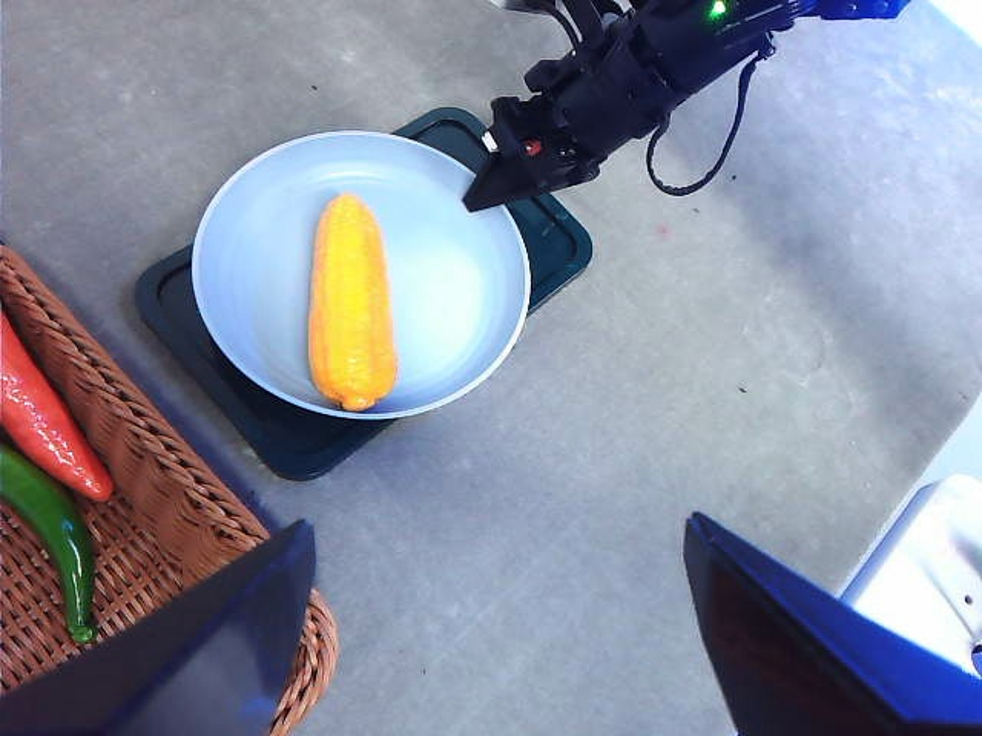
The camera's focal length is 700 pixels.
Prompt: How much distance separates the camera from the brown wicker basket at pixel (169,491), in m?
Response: 0.332 meters

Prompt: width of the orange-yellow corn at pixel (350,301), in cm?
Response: 4.6 centimeters

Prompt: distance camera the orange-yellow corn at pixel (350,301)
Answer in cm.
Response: 39.6 centimeters

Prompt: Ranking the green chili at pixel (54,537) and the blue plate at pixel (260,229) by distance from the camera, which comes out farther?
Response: The blue plate

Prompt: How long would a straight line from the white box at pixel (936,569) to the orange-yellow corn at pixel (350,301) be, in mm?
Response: 418 millimeters

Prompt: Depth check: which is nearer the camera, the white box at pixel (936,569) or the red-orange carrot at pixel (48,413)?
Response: The red-orange carrot

